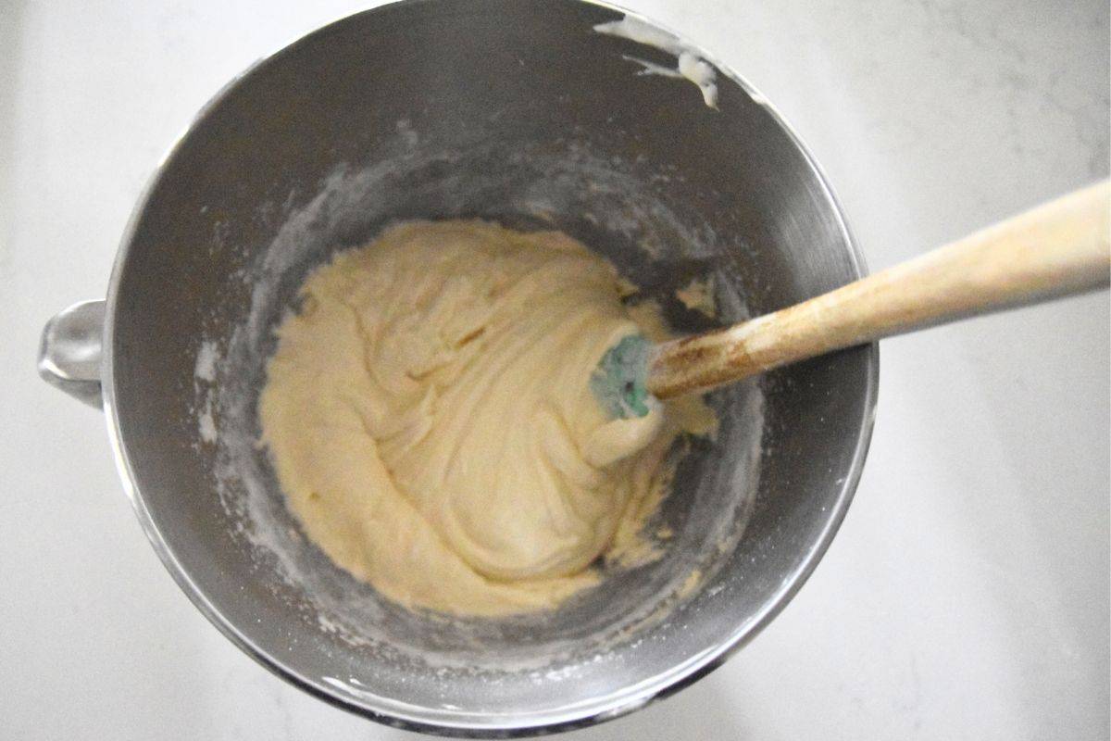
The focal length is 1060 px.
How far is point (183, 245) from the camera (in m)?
0.318
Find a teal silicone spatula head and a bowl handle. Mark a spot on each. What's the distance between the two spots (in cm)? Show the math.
Teal silicone spatula head: pixel (624, 378), depth ≈ 37.5 cm
Bowl handle: pixel (74, 351), depth ≈ 30.1 cm
Gap in the image plane ≈ 16.1 cm
Depth gap = 37.5 − 30.1 = 7.4 cm
Straight-line distance = √(gap in the image plane² + depth gap²) = √(16.1² + 7.4²) = 17.7 cm
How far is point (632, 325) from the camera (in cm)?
39.5
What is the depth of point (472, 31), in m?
0.325
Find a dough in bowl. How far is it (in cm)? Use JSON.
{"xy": [462, 418], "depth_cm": 39.0}
